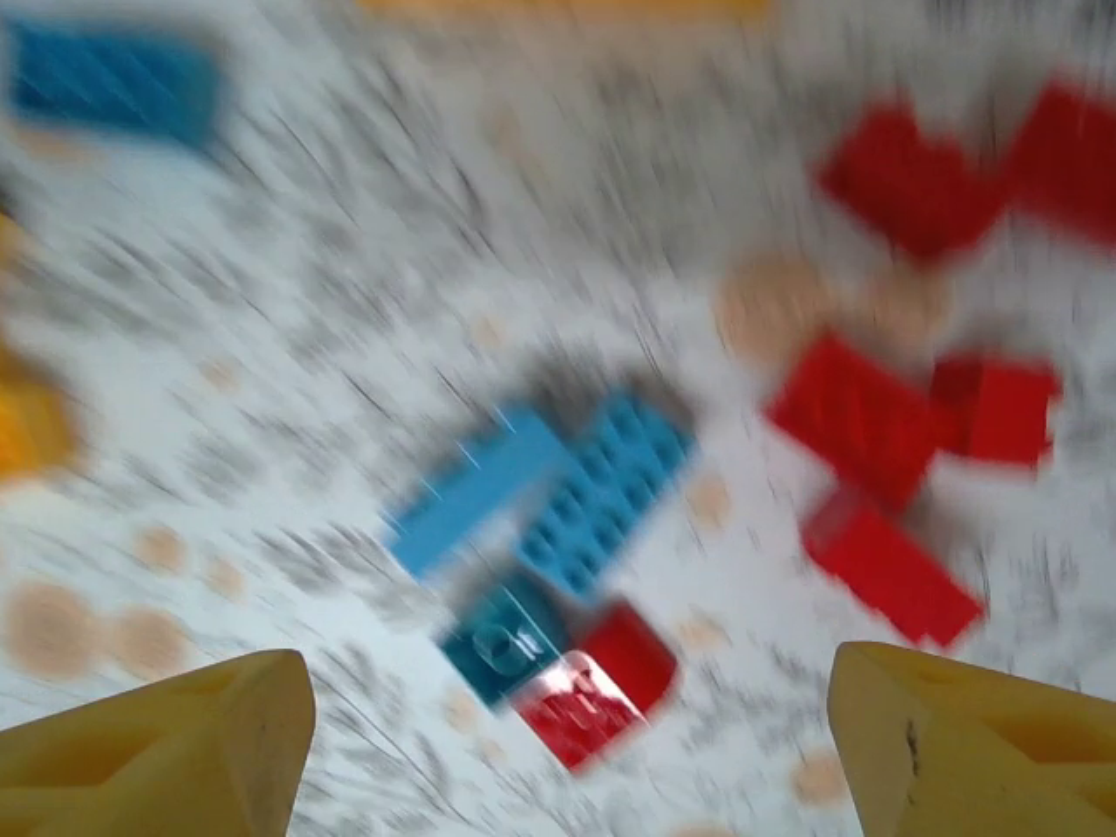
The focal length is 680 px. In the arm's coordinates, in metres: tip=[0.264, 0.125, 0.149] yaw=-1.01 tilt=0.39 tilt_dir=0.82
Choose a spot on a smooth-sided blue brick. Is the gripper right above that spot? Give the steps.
Smooth-sided blue brick: at (513, 635)
Going straight down, the gripper lands at: (606, 508)
Error right in the image ≈ -0.031 m
Error up in the image ≈ -0.042 m
Image right, in the arm's axes = (cos(yaw), sin(yaw)) = (cos(-1.01), sin(-1.01)) = (0.532, -0.847)
Image up, in the arm's axes = (-sin(yaw), cos(yaw)) = (0.847, 0.532)
Move = error right × image right + error up × image up = -0.031 × (0.532, -0.847) + (-0.042) × (0.847, 0.532) = (-0.052, 0.004) m
Goal = tip + move = (0.264, 0.125) + (-0.052, 0.004) = (0.212, 0.129) m
Length of the move = √((-0.052)² + 0.004²) = 0.052 m
Lined up (within 0.02 m)? 0.052 ≥ 0.02, so no
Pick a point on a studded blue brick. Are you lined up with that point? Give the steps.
Studded blue brick: at (630, 454)
Going straight down, the gripper lands at: (606, 508)
Error right in the image ≈ 0.007 m
Error up in the image ≈ 0.017 m
Image right, in the arm's axes = (cos(yaw), sin(yaw)) = (cos(-1.01), sin(-1.01)) = (0.532, -0.847)
Image up, in the arm's axes = (-sin(yaw), cos(yaw)) = (0.847, 0.532)
Move = error right × image right + error up × image up = 0.007 × (0.532, -0.847) + 0.017 × (0.847, 0.532) = (0.018, 0.003) m
Goal = tip + move = (0.264, 0.125) + (0.018, 0.003) = (0.282, 0.128) m
Length of the move = √(0.018² + 0.003²) = 0.018 m
Lined up (within 0.02 m)? 0.018 < 0.02, so yes
